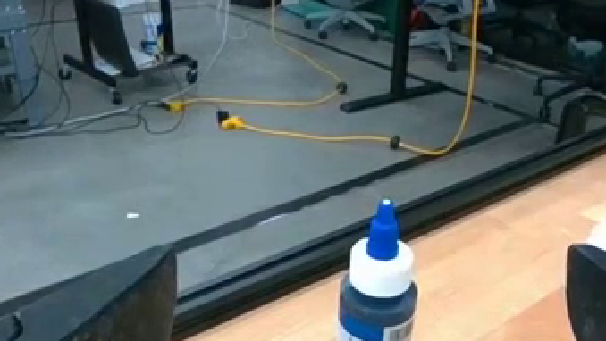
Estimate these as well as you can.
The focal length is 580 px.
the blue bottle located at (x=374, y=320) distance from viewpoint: 25 centimetres.
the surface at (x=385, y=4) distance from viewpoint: 375 centimetres.
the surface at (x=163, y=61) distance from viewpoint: 300 centimetres.
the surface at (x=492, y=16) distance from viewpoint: 352 centimetres.
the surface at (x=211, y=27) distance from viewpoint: 426 centimetres.
